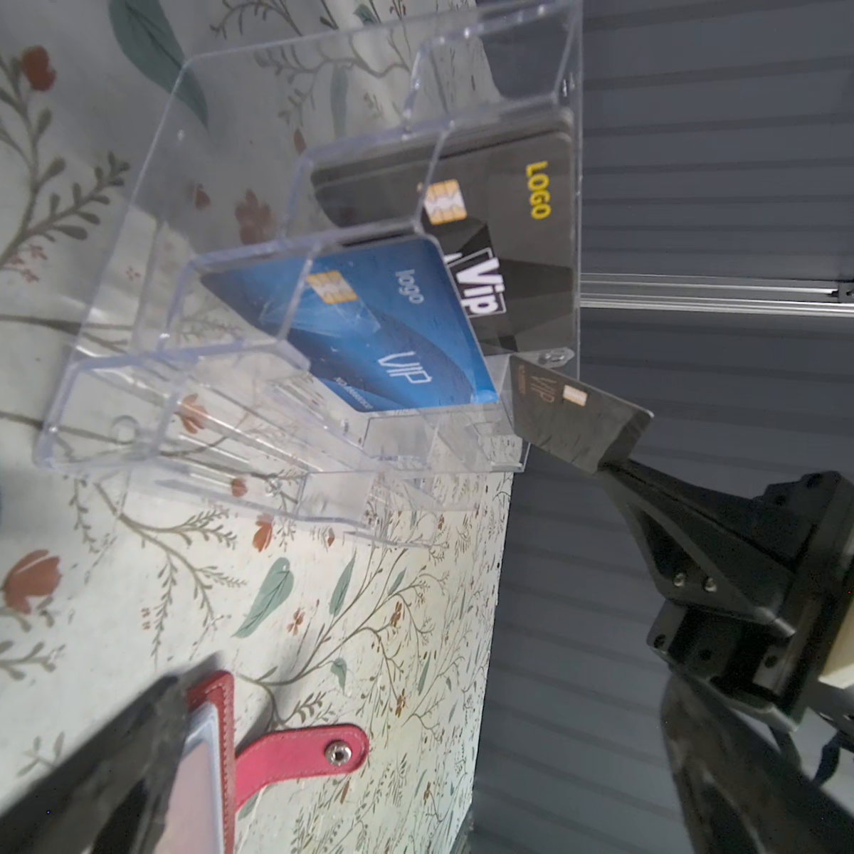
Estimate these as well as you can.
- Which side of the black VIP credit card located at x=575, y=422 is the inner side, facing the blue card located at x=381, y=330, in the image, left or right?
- Left
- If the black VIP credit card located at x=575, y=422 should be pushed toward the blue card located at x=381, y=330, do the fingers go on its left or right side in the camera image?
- Right
